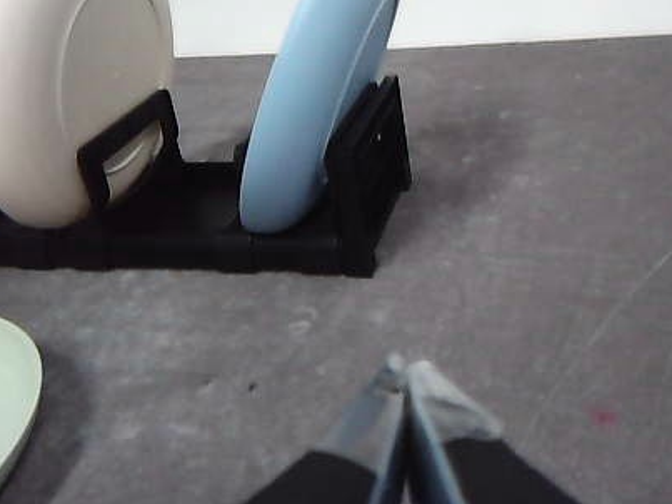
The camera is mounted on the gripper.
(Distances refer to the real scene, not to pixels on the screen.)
What's the length of the vector from point column 354, row 247 to point column 44, row 30? Tell me briefly. Answer: Around 19.0 centimetres, point to point.
Looking at this photo, what's the depth of point column 264, row 131? Tell me briefly. Answer: 35.7 centimetres from the camera.
Point column 152, row 82 or point column 354, row 247: which one is nearer the camera? Tell me briefly. Answer: It looks like point column 354, row 247 is nearer.
